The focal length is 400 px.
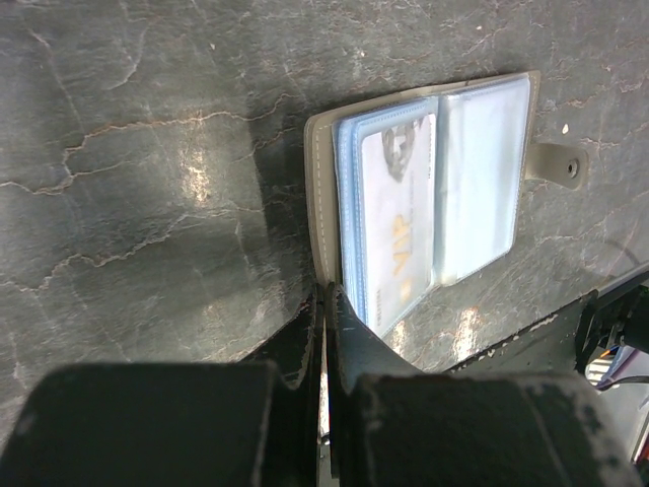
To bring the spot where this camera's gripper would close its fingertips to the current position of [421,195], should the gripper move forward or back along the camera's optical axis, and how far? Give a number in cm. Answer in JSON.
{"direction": "forward", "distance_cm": 2.5}

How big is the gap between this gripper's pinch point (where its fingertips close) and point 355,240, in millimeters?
24

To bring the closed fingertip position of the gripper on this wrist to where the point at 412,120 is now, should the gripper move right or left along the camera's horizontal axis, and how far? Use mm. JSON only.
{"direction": "right", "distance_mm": 34}

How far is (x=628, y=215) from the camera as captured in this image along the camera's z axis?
368 mm

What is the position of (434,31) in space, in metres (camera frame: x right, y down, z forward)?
(0.044, -0.090, 0.167)

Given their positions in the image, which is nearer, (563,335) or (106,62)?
(106,62)

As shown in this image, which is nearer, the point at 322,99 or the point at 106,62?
the point at 106,62

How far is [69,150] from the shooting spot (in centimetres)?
10.7

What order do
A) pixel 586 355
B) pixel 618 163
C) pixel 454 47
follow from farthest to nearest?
1. pixel 586 355
2. pixel 618 163
3. pixel 454 47

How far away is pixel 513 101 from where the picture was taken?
195 millimetres

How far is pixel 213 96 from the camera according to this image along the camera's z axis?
0.124 metres

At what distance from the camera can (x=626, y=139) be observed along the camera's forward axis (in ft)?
1.028

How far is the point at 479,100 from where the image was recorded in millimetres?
178

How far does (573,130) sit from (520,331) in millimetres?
151

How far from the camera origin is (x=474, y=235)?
8.22 inches

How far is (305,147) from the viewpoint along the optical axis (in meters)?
0.137

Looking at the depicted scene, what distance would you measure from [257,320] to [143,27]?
10.6cm

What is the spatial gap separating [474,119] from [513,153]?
4.4 cm

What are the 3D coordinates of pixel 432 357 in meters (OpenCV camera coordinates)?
(0.063, 0.070, 0.244)

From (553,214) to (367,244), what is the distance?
19.4cm

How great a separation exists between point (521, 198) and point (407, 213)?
120mm

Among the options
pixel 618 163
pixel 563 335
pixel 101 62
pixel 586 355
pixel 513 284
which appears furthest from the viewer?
pixel 586 355

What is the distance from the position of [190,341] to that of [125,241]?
4.5 centimetres

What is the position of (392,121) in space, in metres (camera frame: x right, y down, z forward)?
(0.023, -0.045, 0.146)

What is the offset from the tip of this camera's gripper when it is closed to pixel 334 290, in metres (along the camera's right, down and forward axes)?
(0.003, -0.003, -0.008)

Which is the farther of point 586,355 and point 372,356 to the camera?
point 586,355

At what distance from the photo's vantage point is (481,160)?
0.633ft
